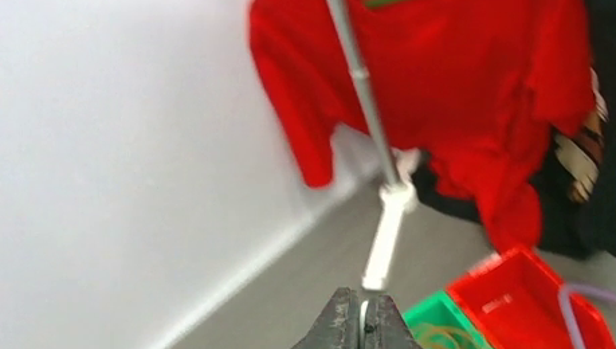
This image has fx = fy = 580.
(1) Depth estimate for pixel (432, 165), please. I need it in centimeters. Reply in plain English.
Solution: 94.0 centimeters.
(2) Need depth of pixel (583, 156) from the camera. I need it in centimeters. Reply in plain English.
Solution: Around 81.3 centimeters.
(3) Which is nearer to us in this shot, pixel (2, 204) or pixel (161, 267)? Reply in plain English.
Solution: Pixel (2, 204) is closest.
